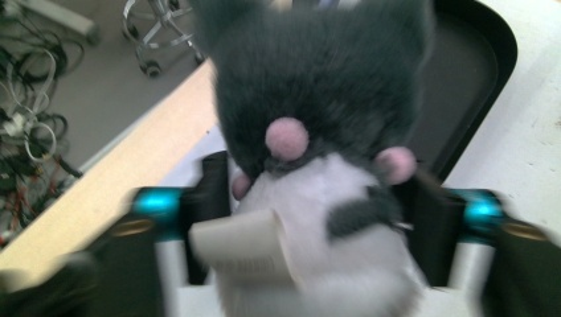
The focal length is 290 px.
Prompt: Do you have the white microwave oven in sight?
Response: no

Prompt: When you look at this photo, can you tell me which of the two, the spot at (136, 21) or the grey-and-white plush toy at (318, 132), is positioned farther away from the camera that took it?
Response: the spot at (136, 21)

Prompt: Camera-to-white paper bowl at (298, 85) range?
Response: not in this picture

